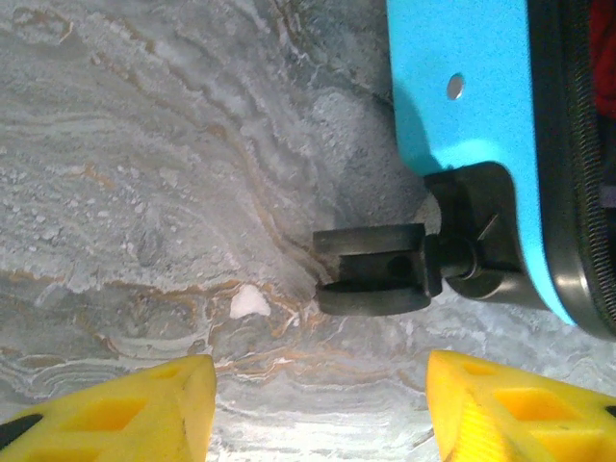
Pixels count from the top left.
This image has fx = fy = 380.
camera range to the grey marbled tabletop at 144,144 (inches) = 7.2
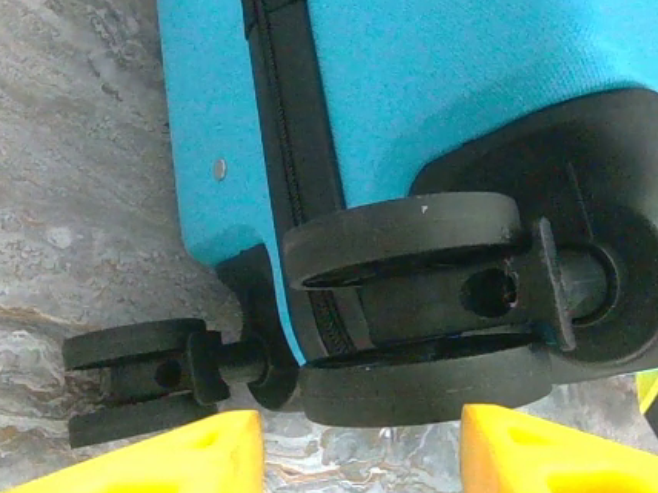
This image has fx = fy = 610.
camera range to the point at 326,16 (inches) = 8.2
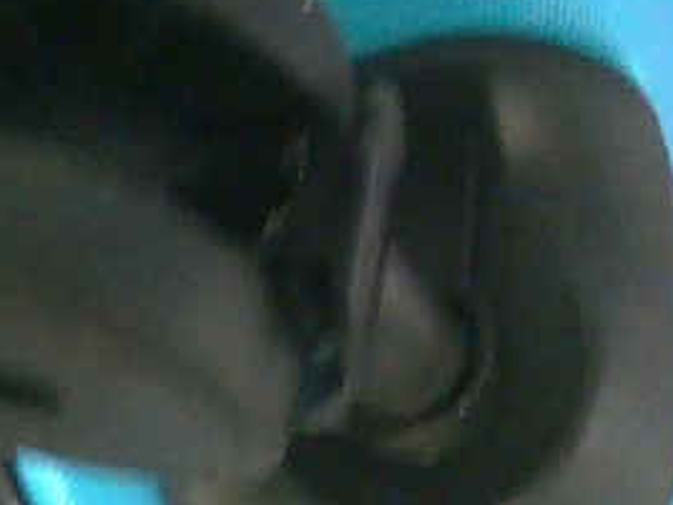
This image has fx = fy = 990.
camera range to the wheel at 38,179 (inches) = 3.5
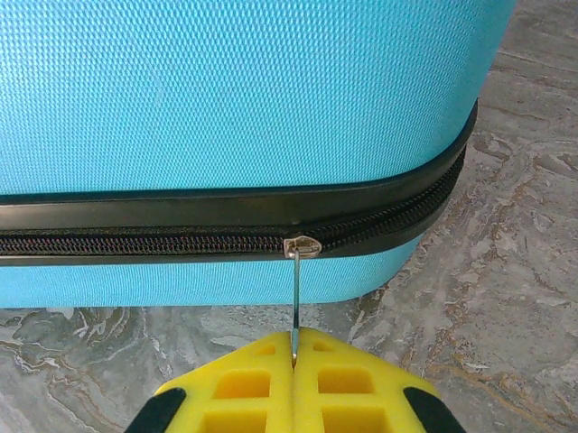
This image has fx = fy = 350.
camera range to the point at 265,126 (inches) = 3.6
